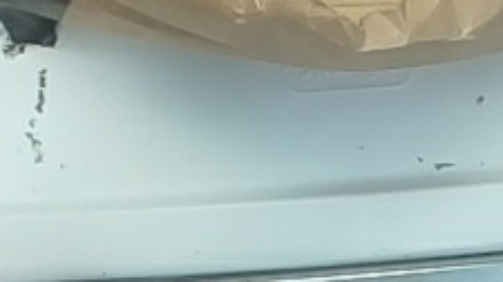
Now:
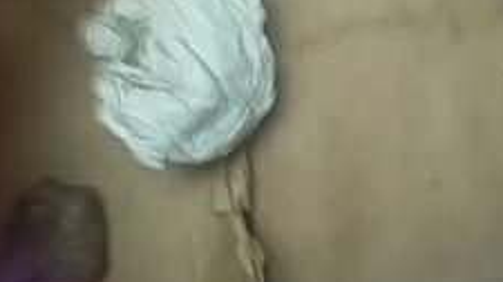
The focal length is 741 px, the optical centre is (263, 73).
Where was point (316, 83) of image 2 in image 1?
out of view
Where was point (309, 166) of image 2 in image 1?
out of view
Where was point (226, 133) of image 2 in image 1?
out of view
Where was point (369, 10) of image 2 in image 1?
out of view
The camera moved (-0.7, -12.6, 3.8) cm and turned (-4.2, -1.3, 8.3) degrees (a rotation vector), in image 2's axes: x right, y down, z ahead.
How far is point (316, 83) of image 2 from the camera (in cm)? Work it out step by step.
In image 1: out of view, so can't triangulate
Depth by eye ≈ 24.0 cm
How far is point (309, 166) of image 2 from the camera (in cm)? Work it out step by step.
In image 1: out of view, so can't triangulate
Depth by eye ≈ 24.0 cm
